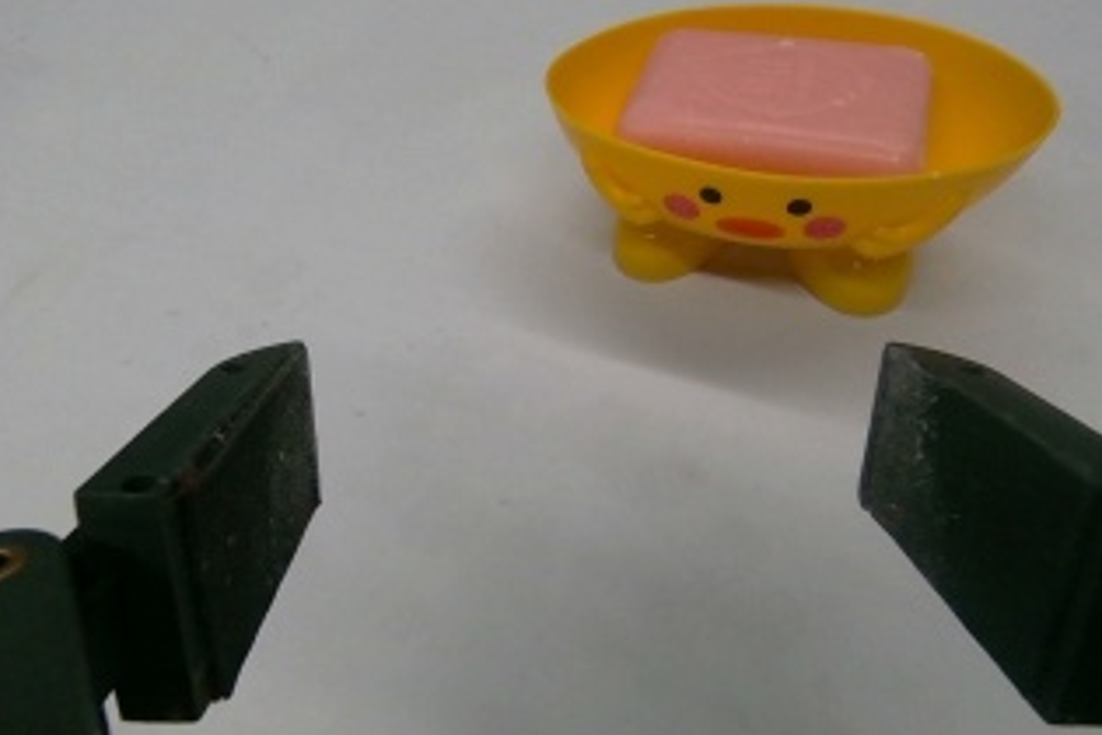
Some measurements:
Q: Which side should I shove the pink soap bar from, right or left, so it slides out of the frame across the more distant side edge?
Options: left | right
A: right
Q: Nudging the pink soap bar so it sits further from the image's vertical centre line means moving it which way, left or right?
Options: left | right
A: right
